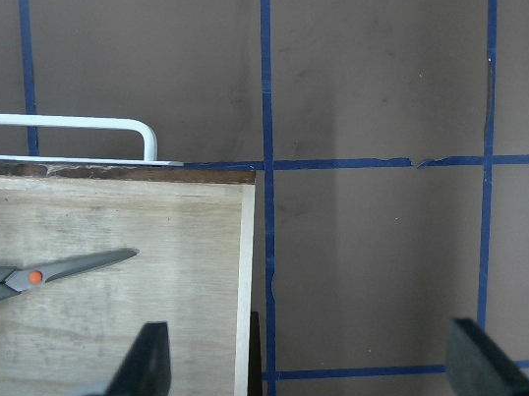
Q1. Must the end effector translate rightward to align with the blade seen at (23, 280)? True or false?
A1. False.

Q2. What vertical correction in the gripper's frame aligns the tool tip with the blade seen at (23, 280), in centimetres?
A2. 5.0 down

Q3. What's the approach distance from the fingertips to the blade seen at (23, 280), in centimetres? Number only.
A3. 18.6

